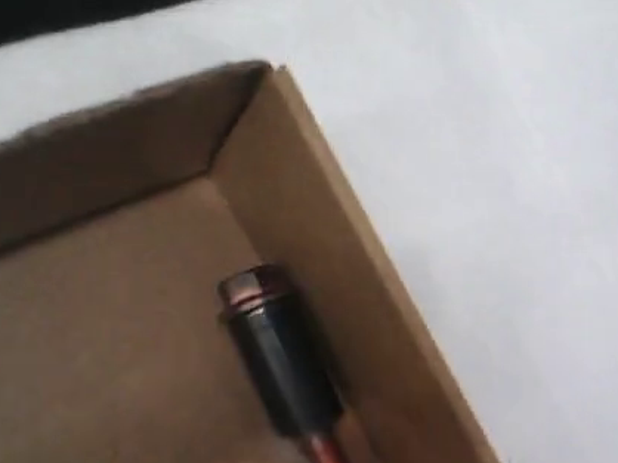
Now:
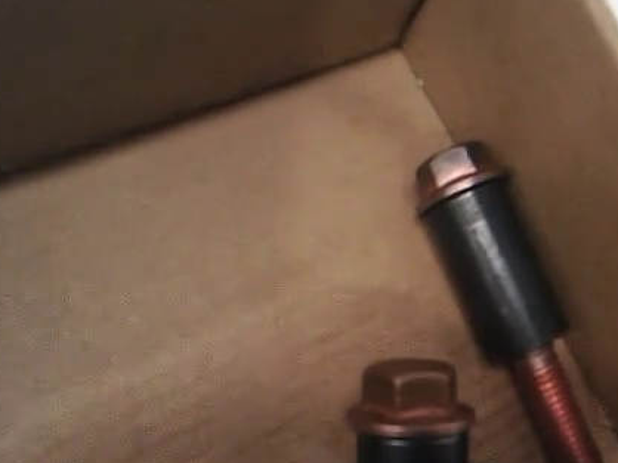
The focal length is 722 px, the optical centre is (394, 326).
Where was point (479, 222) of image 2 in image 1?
[268, 332]
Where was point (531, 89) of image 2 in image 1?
[302, 235]
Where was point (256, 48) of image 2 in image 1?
[77, 197]
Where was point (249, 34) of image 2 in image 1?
[68, 191]
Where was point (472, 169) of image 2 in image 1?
[259, 291]
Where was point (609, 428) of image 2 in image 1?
out of view
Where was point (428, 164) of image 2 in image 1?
[224, 284]
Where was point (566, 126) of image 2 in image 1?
[327, 266]
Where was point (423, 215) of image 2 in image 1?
[226, 322]
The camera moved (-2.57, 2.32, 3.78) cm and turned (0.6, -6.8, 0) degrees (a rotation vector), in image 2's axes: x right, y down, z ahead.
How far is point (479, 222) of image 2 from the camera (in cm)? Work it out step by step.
Match in image 1: (268, 332)
Lens distortion: small
Without the rotation = (268, 332) rotated by (-0.6, 6.8, 0) degrees = (355, 339)
Disparity in x = 355 - 479 = -124 px
Pixels from centre = 355 - 394 = -39 px
Depth = (focal length · move right - pixels from centre · move ahead) / disparity = (722 · (-2.57) - (-39) · 3.78) / (-124) = (-1855.54 - (-147.42)) / (-124) = -1708.12 / (-124) = 13.8 cm
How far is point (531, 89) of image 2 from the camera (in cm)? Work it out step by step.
Match in image 1: (302, 235)
Lens distortion: small
Without the rotation = (302, 235) rotated by (-0.6, 6.8, 0) degrees = (388, 243)
Disparity in y = 243 - 89 = 154 px
Pixels from centre = 243 - 326 = -83 px
Depth = (focal length · move down - pixels from centre · move ahead) / disparity = (722 · 2.32 - (-83) · 3.78) / 154 = (1675.04 - (-313.74)) / 154 = 1988.78 / 154 = 12.9 cm
